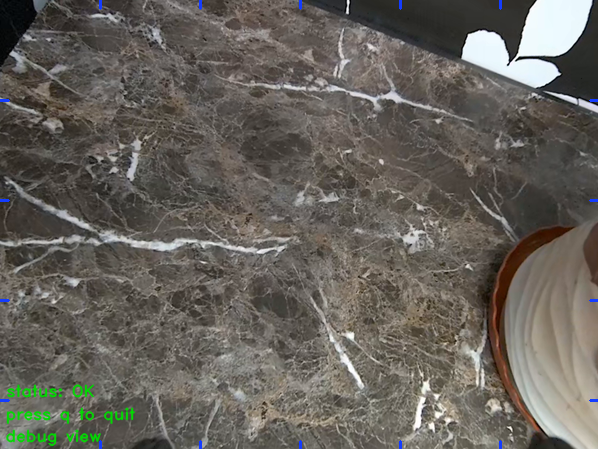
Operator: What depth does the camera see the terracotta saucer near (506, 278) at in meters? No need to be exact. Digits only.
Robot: 0.33
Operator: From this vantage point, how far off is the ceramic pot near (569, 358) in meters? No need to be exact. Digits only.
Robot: 0.23
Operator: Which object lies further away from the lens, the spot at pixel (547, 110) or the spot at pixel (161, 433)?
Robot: spot at pixel (547, 110)
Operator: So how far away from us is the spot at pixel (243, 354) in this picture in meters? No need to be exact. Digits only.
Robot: 0.30
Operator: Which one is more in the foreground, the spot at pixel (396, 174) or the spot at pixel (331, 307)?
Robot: spot at pixel (331, 307)
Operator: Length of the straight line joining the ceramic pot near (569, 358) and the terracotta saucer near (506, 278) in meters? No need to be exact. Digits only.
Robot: 0.11
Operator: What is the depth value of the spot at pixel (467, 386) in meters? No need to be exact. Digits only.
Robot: 0.31
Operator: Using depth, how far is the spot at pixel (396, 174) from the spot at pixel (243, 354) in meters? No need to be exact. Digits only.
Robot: 0.22
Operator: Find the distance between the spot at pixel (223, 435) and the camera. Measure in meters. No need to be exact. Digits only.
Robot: 0.28
